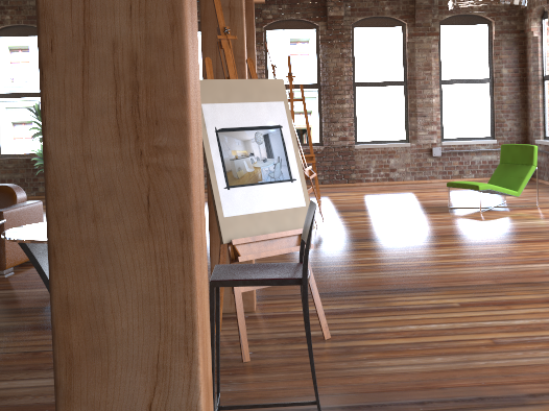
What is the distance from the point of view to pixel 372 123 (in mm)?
15616

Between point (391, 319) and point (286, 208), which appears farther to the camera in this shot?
point (391, 319)

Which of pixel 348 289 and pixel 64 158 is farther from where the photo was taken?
pixel 348 289

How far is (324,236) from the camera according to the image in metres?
9.81

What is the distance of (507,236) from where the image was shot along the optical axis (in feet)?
30.3

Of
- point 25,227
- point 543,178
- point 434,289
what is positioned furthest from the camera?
point 543,178

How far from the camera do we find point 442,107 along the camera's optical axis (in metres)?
15.6

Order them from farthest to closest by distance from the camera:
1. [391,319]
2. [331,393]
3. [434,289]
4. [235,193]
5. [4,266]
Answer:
1. [4,266]
2. [434,289]
3. [391,319]
4. [235,193]
5. [331,393]

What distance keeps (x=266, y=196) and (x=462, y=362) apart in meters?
1.47

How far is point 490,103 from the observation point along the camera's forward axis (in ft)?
51.1

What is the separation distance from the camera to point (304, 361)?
16.8 ft

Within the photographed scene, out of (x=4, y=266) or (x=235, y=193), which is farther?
(x=4, y=266)

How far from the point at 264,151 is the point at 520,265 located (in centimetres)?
308

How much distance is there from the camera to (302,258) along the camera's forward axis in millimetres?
4086

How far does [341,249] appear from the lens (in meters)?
8.86

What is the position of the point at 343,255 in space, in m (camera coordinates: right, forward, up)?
(0.64, 8.56, -0.46)

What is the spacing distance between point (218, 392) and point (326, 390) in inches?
26.4

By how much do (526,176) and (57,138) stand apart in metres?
10.2

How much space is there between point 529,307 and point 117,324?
4.67 m

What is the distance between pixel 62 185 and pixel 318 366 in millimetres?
3321

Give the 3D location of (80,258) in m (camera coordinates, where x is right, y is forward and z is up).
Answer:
(-0.38, 1.89, -0.10)

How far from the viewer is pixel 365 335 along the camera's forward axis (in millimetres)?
5603

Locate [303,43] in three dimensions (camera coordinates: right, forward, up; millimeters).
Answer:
(482, 15494, 2739)
